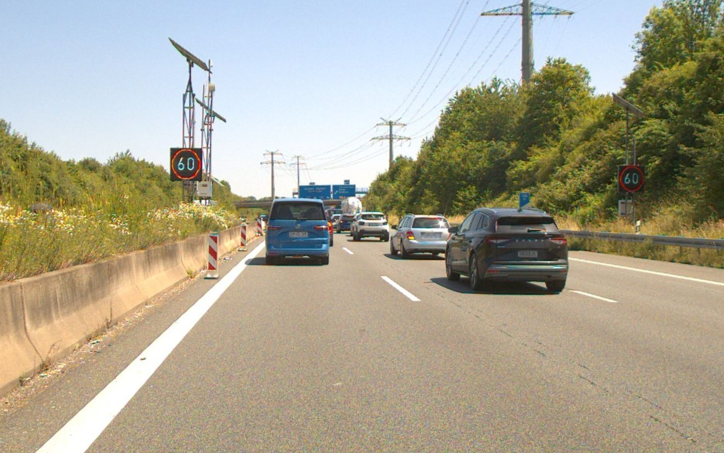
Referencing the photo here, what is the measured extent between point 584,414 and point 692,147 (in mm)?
33020

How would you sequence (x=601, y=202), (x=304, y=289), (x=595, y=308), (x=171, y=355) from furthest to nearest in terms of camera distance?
(x=601, y=202) → (x=304, y=289) → (x=595, y=308) → (x=171, y=355)

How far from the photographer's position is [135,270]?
14364mm

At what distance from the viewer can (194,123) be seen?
31.5 m

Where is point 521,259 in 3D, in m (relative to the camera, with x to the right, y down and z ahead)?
(3.03, 0.61, 17.24)

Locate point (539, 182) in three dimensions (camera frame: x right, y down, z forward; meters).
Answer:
(13.28, -3.16, 67.77)

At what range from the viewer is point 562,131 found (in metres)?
75.8

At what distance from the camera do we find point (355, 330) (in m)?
11.7

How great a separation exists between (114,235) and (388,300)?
480cm

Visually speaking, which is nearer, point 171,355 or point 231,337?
point 171,355

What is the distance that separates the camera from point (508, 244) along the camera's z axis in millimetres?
17156

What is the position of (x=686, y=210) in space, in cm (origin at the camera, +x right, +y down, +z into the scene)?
(1308, -61, 3681)

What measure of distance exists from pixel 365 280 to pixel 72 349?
11.5 meters

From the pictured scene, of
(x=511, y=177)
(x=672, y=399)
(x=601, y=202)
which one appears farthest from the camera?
(x=511, y=177)

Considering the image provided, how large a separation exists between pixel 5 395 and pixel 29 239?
130 inches

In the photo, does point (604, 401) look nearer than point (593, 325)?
Yes

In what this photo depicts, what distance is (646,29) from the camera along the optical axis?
5646cm

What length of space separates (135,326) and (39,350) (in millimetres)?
3497

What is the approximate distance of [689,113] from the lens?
42158 millimetres

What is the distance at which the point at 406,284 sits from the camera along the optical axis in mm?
19459

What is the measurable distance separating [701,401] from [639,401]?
504mm

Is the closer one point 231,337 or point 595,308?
point 231,337

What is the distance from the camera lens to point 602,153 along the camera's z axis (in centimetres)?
5464
